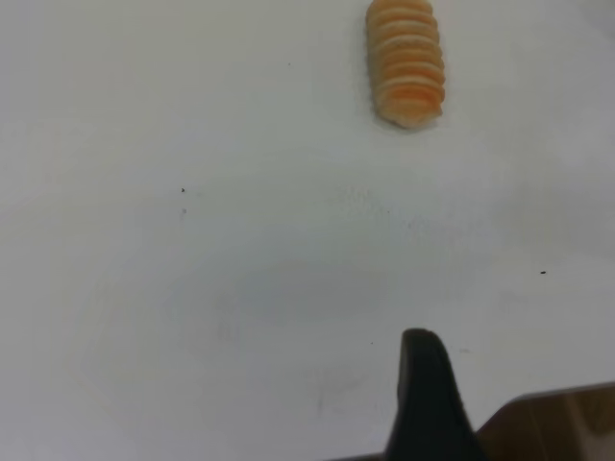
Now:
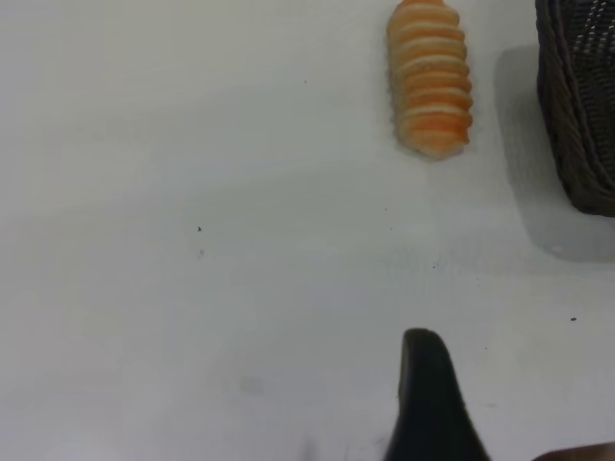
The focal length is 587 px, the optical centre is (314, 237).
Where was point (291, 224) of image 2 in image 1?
[273, 187]
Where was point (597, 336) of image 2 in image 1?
[567, 288]
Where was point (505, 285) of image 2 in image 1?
[479, 242]
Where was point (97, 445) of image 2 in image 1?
[72, 390]
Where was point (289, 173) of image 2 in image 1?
[272, 142]
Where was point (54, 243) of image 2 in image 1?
[40, 203]
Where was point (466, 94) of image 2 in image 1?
[439, 70]
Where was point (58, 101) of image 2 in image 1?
[52, 78]
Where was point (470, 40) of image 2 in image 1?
[441, 30]
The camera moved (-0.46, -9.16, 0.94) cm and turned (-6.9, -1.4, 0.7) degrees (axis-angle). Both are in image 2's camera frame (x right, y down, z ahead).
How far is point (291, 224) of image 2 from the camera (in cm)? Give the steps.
Same point in image 1: (273, 187)
Lens distortion: small
Corrected for the turn = (273, 187) rotated by (6.9, 1.4, -0.7) degrees = (286, 115)
Shift in y = 115 - 224 = -109 px
Pixels from centre = 115 - 237 = -122 px
Depth = (focal length * move down - pixels from centre * move ahead) / shift = (587 * (-9.16) - (-122) * 0.94) / (-109) = (-5376.92 - (-114.68)) / (-109) = -5262.24 / (-109) = 48.3 cm
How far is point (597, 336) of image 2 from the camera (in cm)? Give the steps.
Same point in image 1: (567, 288)
Lens distortion: small
Corrected for the turn = (567, 288) rotated by (6.9, 1.4, -0.7) degrees = (584, 214)
Shift in y = 214 - 336 = -122 px
Pixels from centre = 214 - 237 = -23 px
Depth = (focal length * move down - pixels from centre * move ahead) / shift = (587 * (-9.16) - (-23) * 0.94) / (-122) = (-5376.92 - (-21.62)) / (-122) = -5355.3 / (-122) = 43.9 cm
